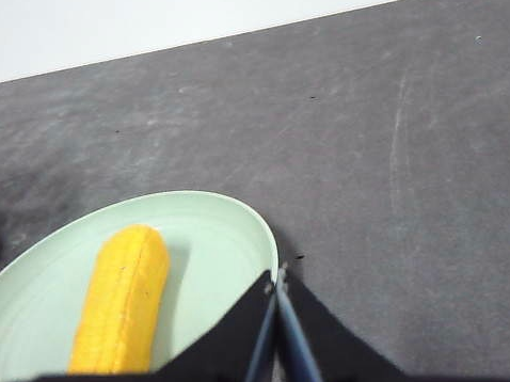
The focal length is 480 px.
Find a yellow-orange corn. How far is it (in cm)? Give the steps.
Pixel: (123, 302)
Edge pixels: (86, 294), (159, 309)
Size in the image = sqrt((159 - 86)**2 + (309 - 294)**2) = 75 px
Actual size ~ 4.1 cm
Distance = focal length * actual size / size in the image = 480 * 4.1 / 75 = 26.2 cm
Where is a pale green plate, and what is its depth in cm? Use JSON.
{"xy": [13, 329], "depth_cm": 30.7}
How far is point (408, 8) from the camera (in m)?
0.68
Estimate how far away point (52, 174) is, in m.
0.49
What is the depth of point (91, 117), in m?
0.60
